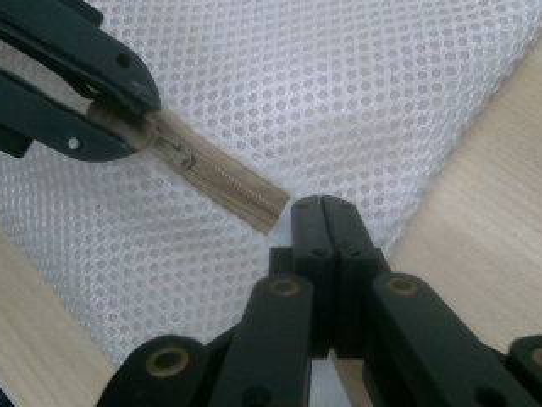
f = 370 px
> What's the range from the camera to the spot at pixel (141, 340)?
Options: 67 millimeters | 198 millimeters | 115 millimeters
115 millimeters
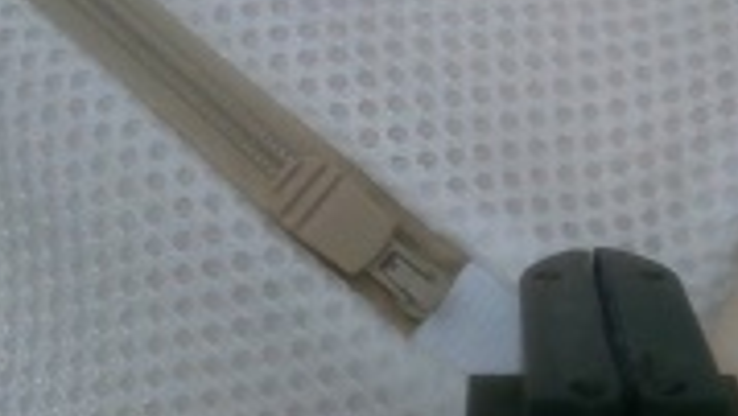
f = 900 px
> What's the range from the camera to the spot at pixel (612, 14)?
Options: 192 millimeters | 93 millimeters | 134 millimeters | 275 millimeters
134 millimeters
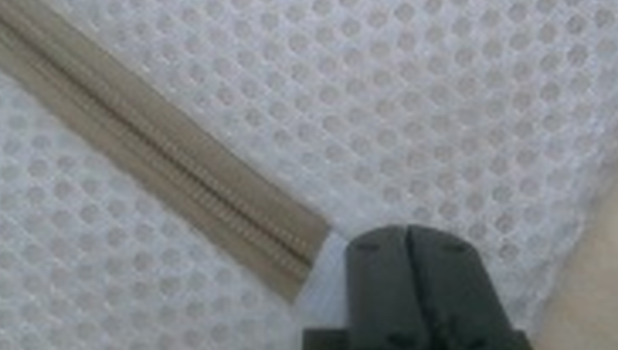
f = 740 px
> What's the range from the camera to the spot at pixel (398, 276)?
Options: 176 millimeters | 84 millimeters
84 millimeters
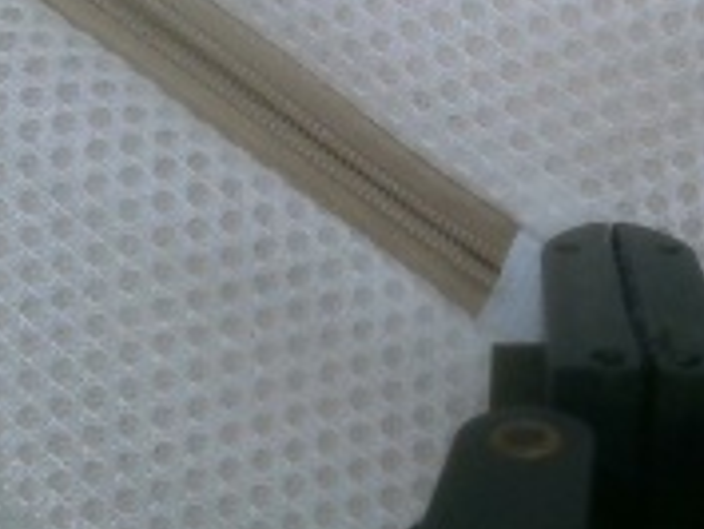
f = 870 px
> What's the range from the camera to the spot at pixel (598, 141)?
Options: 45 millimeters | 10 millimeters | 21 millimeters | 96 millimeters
96 millimeters
